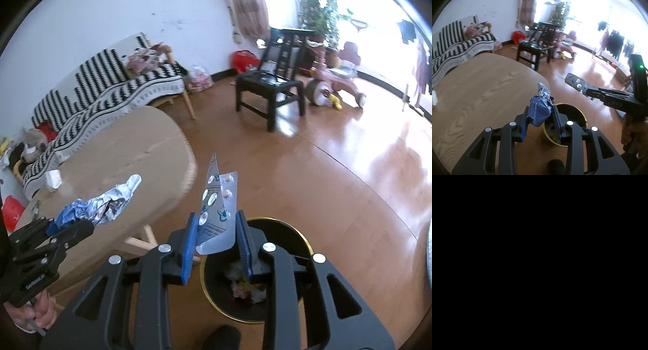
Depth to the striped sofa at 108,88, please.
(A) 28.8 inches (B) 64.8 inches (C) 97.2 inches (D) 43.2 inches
D
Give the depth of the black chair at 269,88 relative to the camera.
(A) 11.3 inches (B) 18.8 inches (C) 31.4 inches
C
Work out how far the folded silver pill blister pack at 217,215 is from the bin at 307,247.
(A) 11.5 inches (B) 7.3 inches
A
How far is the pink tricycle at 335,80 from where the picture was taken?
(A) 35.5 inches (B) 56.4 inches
A
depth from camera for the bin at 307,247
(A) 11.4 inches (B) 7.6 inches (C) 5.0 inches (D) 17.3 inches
A
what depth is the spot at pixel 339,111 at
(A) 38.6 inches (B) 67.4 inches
A
